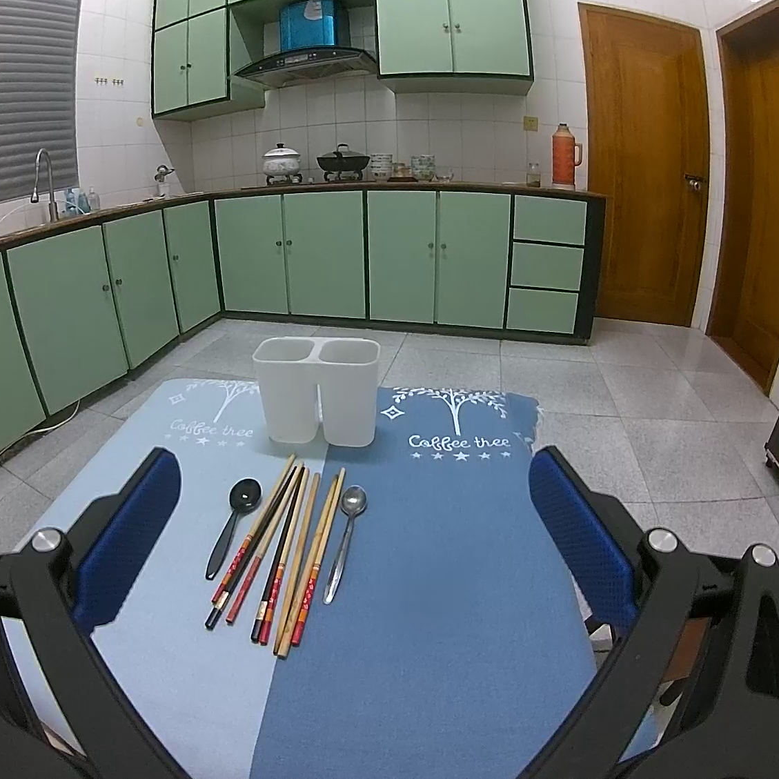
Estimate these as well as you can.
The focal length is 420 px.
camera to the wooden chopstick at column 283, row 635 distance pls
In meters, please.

About 0.276 m

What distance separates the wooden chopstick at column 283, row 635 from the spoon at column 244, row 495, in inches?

About 7.2 in

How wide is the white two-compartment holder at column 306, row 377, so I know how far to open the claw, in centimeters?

About 14.3 cm

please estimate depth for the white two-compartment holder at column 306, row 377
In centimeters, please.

About 50.2 cm

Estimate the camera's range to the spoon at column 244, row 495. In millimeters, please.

About 435 mm

